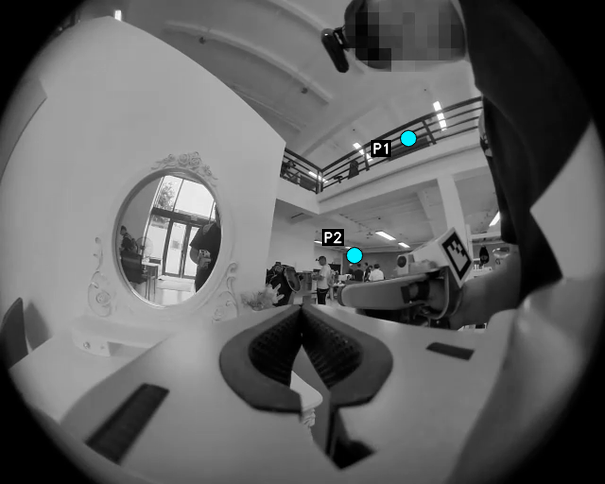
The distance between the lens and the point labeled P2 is 5.2 m.
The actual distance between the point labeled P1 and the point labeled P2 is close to 4.1 m.
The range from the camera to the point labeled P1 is 2.1 m.
